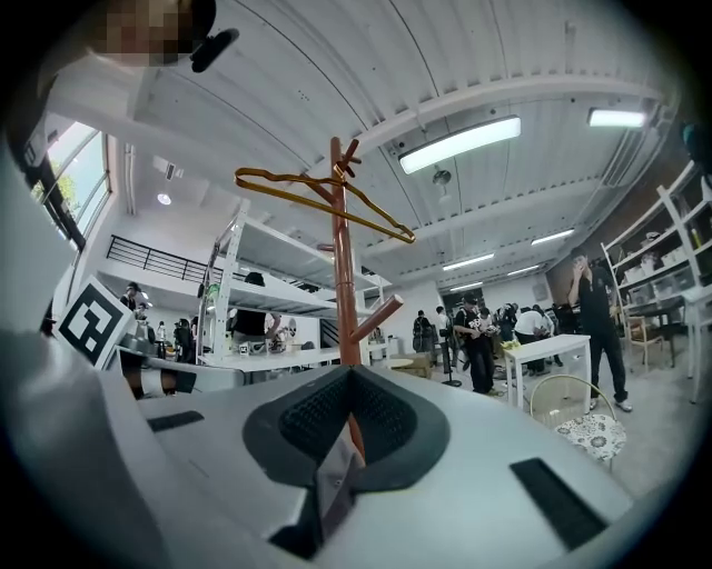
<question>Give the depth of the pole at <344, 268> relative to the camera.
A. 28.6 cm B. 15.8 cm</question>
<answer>A</answer>
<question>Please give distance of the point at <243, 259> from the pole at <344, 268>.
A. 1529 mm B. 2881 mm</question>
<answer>A</answer>
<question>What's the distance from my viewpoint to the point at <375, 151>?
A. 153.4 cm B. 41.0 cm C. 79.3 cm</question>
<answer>A</answer>
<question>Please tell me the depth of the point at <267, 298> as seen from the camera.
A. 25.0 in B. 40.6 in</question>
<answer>B</answer>
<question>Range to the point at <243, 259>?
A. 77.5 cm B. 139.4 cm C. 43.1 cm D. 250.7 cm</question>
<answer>B</answer>
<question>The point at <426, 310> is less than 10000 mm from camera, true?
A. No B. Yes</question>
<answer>B</answer>
